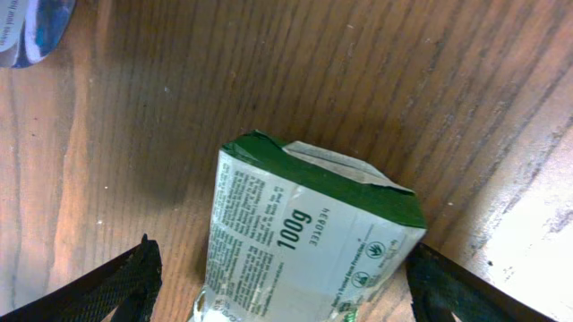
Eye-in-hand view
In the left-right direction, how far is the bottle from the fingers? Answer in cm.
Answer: 9.1 left
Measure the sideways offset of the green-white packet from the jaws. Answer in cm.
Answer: 0.9 right
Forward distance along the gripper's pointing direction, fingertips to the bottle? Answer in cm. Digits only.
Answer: 4.4
